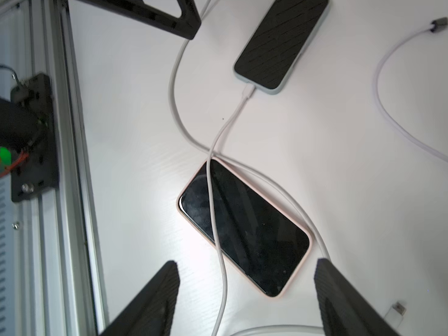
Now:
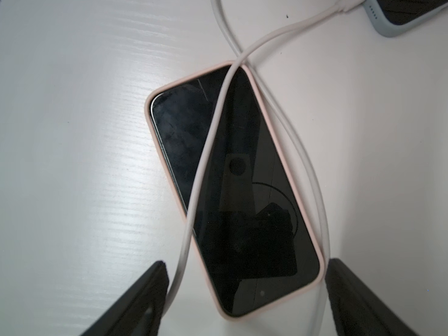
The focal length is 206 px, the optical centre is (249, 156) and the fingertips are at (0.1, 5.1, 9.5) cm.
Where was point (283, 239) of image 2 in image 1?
[278, 233]
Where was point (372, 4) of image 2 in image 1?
[258, 86]
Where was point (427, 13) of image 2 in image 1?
[286, 72]
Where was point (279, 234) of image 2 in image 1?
[275, 232]
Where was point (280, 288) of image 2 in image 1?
[293, 263]
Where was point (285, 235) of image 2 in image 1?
[279, 231]
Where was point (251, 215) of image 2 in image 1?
[254, 230]
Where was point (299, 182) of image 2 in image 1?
[274, 197]
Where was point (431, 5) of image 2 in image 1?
[284, 68]
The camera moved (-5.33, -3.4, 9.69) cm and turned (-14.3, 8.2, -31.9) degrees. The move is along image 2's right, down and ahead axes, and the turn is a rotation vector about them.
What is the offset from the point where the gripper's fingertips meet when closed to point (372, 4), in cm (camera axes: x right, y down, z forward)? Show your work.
Match in image 1: (258, 86)
Lens distortion: small, but non-square pixels can throw off triangulation
Depth ≈ 15.4 cm
Right of the camera ≈ 9.3 cm
Down from the camera ≈ -10.6 cm
Offset = (right, down, depth) - fingertips = (9.3, -10.6, 15.4) - (0.1, 5.1, 9.5) = (9.2, -15.7, 5.9) cm
Between the fingers? no
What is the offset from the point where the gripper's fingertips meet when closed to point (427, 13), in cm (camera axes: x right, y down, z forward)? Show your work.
Match in image 1: (286, 72)
Lens distortion: small
With the camera's turn undone = (286, 72) rotated by (14.3, -8.2, 31.9) degrees = (317, 40)
Parallax in x = 317 - 427 = -110 px
Pixels from centre = 317 - 249 = 68 px
Depth = (focal length · move right - pixels from centre · move ahead) / parallax = (206 · (-5.33) - 68 · 9.69) / (-110) = (-1097.98 - 658.92) / (-110) = -1756.9 / (-110) = 16.0 cm
Right of the camera ≈ 13.9 cm
Down from the camera ≈ -10.4 cm
Offset = (right, down, depth) - fingertips = (13.9, -10.4, 16.0) - (0.1, 5.1, 9.5) = (13.8, -15.5, 6.5) cm
Between the fingers? no
